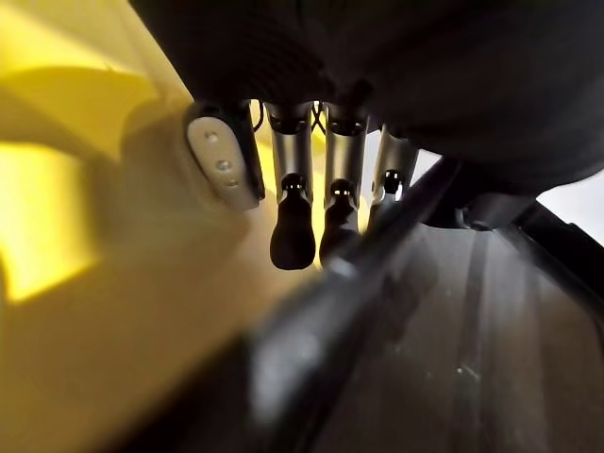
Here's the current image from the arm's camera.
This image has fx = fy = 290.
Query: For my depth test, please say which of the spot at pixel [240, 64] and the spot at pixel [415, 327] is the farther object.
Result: the spot at pixel [415, 327]
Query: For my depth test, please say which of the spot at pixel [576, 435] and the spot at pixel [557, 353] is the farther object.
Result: the spot at pixel [557, 353]
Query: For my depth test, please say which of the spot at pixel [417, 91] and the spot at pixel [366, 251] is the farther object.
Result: the spot at pixel [366, 251]
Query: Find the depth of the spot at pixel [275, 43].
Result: 6.3 centimeters
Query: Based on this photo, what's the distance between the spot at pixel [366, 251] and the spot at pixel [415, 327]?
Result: 7.8 centimeters
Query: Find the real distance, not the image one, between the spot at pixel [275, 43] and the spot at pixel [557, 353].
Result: 23.1 centimeters
